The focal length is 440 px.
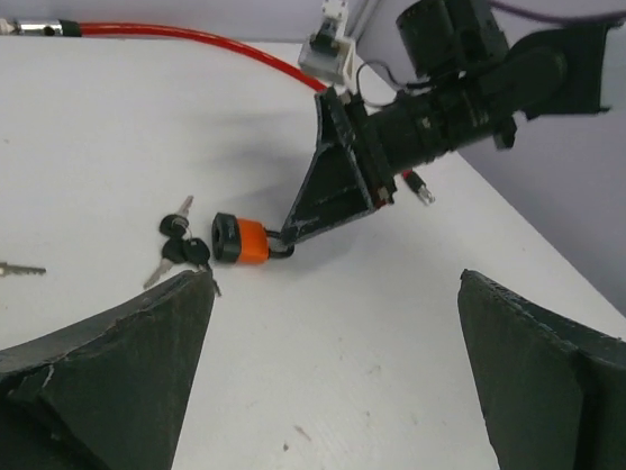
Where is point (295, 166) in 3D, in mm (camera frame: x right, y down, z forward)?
(-20, -76, 494)

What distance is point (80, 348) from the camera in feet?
0.277

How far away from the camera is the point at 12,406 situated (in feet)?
0.206

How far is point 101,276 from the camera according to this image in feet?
1.063

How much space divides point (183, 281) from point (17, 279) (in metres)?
0.232

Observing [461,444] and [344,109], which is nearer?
[344,109]

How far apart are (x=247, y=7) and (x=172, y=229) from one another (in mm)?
411

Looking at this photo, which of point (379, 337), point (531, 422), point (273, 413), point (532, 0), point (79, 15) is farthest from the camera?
point (532, 0)

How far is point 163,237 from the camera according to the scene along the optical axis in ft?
1.197

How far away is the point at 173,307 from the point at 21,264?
24.5 cm

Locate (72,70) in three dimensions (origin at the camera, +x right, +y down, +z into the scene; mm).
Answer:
(-242, -166, 448)

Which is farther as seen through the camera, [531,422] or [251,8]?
[251,8]

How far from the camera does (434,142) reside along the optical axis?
1.105 feet

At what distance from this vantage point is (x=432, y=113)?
32.9 cm

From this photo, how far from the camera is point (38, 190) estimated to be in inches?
13.67

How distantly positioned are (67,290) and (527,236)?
558mm

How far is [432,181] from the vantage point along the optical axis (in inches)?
23.36

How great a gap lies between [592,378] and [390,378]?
1.027ft

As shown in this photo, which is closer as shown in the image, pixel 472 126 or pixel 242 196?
pixel 472 126

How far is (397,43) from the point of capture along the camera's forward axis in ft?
2.471

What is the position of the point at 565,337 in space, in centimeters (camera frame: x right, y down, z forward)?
(5.1, 2.1, 8.6)

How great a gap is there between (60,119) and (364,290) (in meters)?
0.318

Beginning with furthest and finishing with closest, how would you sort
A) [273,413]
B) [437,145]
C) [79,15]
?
1. [79,15]
2. [437,145]
3. [273,413]
